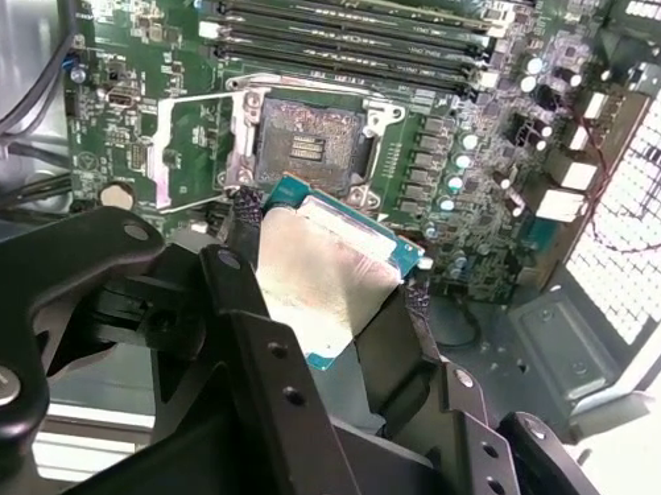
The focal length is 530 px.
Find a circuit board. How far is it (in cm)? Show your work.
Position in the image: (416, 102)
Endpoints: (70, 146), (553, 146)
Size in the image = 553 - 70 = 483 px
Real size ≈ 28.8 cm
Depth = focal length × real size / size in the image = 530 × 28.8 / 483 = 31.6 cm
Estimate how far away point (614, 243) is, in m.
0.273
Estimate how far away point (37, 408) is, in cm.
6.3
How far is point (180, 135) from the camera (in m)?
0.311
